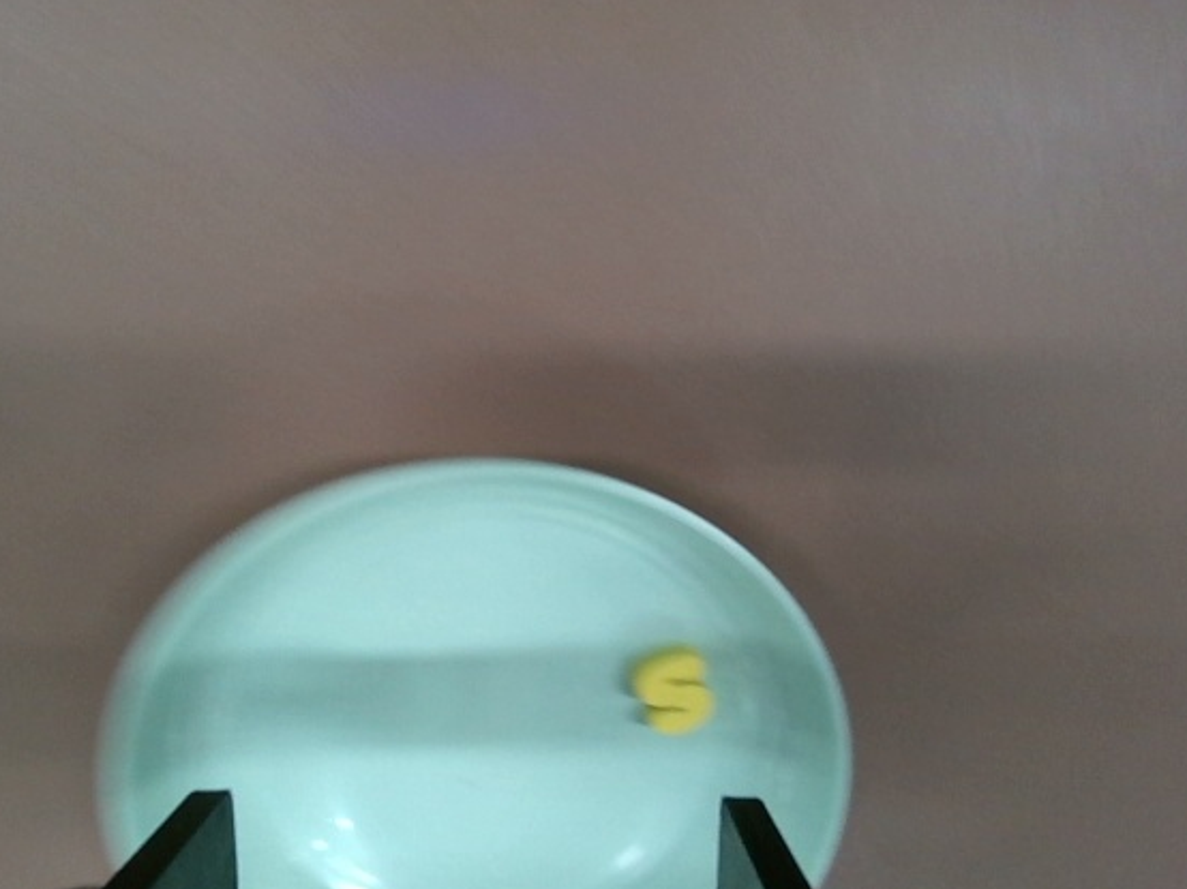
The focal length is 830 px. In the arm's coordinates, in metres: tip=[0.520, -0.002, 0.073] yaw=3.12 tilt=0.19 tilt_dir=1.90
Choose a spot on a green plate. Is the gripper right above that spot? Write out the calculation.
Green plate: at (397, 660)
Spot straight below the gripper: (480, 653)
Error right in the image ≈ -0.023 m
Error up in the image ≈ -0.001 m
Image right, in the arm's axes = (cos(yaw), sin(yaw)) = (cos(3.12), sin(3.12)) = (-1.000, 0.022)
Image up, in the arm's axes = (-sin(yaw), cos(yaw)) = (-0.022, -1.000)
Move = error right × image right + error up × image up = -0.023 × (-1.000, 0.022) + (-0.001) × (-0.022, -1.000) = (0.023, 0.000) m
Goal = tip + move = (0.520, -0.002) + (0.023, 0.000) = (0.543, -0.002) m
Length of the move = √(0.023² + 0.000²) = 0.023 m
Lined up (within 0.02 m)? 0.023 ≥ 0.02, so no
